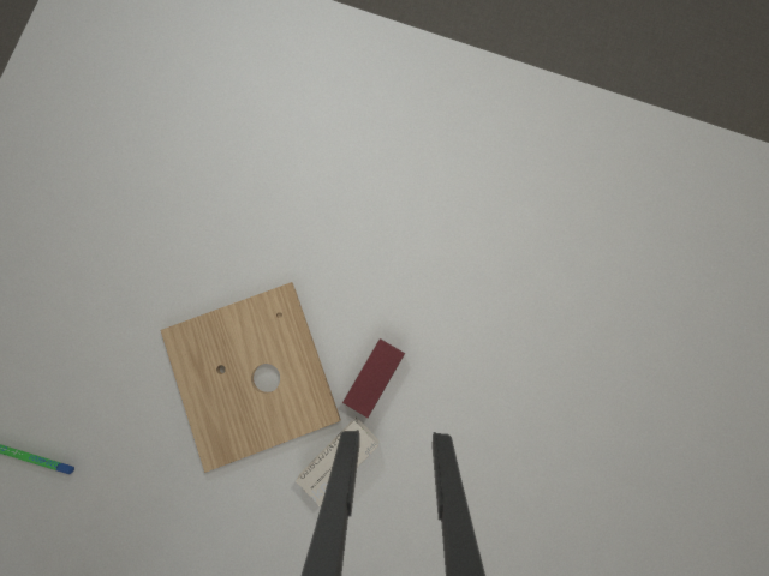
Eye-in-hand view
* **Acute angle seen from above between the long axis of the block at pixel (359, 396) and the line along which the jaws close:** 61°
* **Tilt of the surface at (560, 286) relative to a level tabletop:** 0°
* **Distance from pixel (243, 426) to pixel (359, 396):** 0.130m
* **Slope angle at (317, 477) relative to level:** 0°
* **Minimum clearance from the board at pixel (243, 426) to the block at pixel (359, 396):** 0.010m
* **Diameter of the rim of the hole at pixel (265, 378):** 0.032m
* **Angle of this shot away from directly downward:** 6°
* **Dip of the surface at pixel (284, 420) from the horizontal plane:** 0°
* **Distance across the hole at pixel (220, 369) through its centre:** 0.010m
